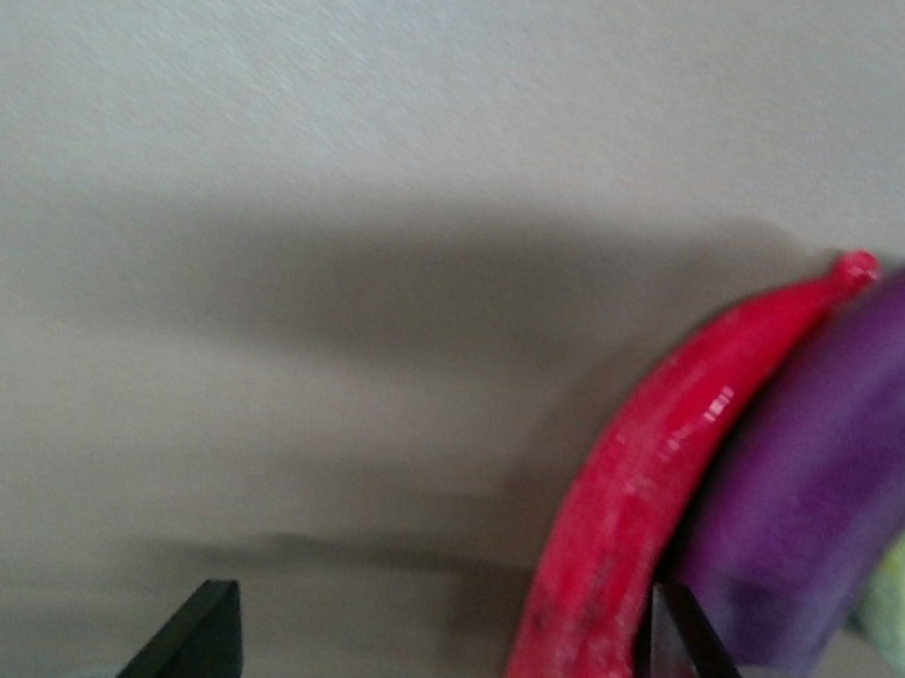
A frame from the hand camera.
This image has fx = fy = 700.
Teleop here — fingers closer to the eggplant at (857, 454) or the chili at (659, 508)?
chili
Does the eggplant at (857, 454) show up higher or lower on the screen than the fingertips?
higher
